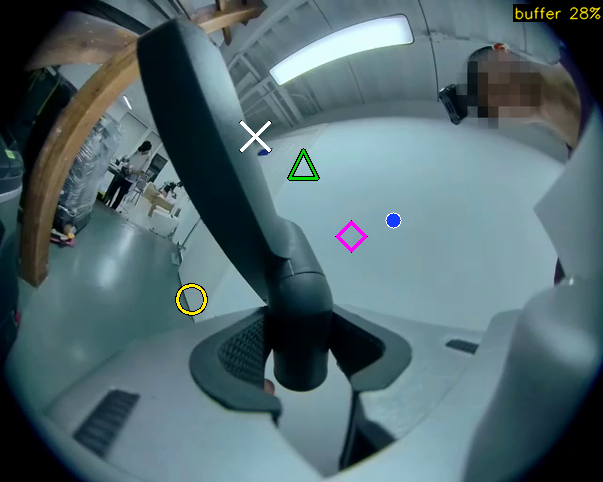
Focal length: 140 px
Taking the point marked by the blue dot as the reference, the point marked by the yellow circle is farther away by 0.515m.
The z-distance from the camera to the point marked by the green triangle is 1.012m.
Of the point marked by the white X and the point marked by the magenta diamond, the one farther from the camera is the point marked by the white X.
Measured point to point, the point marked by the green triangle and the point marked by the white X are 1.859m apart.
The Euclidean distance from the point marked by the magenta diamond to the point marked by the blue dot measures 0.191m.
